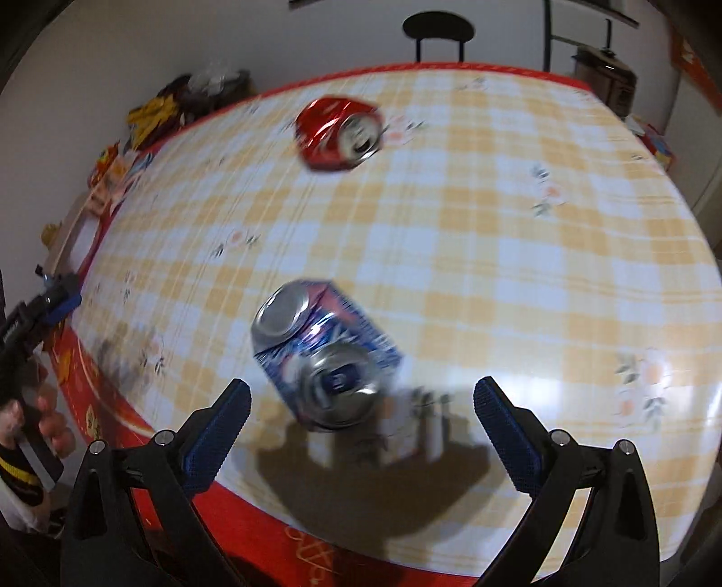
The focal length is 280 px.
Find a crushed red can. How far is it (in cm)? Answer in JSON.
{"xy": [339, 131], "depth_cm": 22.3}
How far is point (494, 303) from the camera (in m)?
0.17
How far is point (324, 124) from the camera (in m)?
0.25
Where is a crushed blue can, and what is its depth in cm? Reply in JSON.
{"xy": [327, 359], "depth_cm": 16.7}
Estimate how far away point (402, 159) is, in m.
0.25
